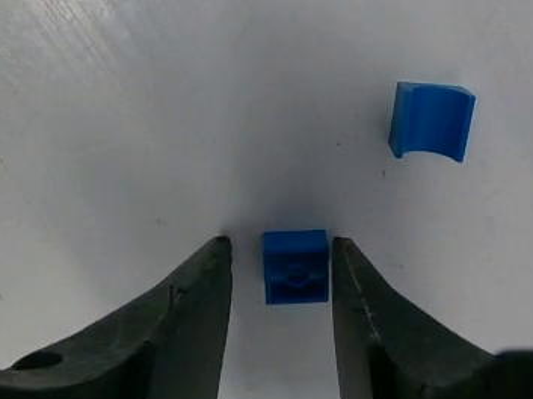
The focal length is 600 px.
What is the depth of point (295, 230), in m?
0.15
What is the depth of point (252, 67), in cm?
13.2
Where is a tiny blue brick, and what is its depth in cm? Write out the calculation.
Pixel: (293, 254)
Edge pixels: (295, 231), (295, 303)
Span in pixels = 303 - 231 = 72 px
True span: about 1.8 cm
Distance from the camera = focal length * true span / span in pixels = 600 * 1.8 / 72 = 15.0 cm
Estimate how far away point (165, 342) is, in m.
0.08
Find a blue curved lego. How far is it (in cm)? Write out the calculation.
Pixel: (431, 112)
Edge pixels: (392, 118), (471, 125)
Span in pixels = sqrt((471 - 392)^2 + (125 - 118)^2) = 79 px
True span: about 1.8 cm
Distance from the camera = focal length * true span / span in pixels = 600 * 1.8 / 79 = 13.7 cm
